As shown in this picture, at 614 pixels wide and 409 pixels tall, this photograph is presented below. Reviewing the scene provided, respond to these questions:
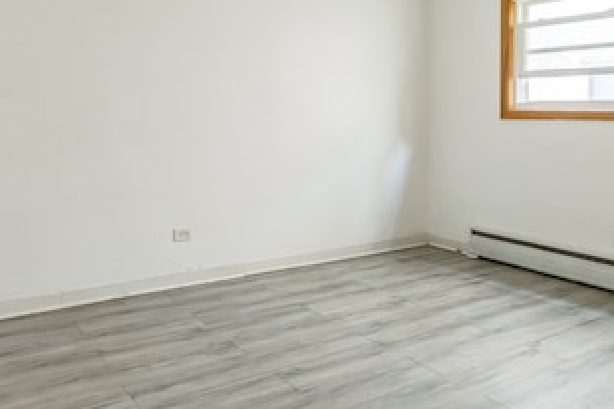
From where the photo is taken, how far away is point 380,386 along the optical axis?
2700 millimetres

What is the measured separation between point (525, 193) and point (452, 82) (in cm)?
126

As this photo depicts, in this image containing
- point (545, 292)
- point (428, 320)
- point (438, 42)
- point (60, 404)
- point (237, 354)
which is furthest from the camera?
point (438, 42)

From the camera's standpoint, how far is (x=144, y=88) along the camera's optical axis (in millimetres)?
3571

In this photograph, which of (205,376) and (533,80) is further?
(533,80)

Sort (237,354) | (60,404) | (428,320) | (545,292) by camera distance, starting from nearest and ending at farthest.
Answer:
(60,404) → (237,354) → (428,320) → (545,292)

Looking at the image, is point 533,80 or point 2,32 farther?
point 533,80

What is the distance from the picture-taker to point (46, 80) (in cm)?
316

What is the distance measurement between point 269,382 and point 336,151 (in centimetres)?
253

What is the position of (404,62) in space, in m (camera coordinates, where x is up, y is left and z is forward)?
(1.41, -0.93, 5.15)

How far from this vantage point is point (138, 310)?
3457mm

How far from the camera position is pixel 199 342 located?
10.0 feet

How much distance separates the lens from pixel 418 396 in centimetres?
263

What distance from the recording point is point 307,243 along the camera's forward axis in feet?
15.4

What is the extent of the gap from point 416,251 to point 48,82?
3.64 metres

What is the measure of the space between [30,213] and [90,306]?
73 centimetres

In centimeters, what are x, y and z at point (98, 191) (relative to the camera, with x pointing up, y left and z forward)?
(10, 143, 349)

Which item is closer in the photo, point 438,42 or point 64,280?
point 64,280

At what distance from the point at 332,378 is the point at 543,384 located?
1.00 meters

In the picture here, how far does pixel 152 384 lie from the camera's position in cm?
257

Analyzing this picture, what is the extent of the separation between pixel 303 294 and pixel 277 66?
5.95 feet

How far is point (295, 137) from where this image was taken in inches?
176

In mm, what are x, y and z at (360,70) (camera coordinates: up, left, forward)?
(1259, -475, 4831)
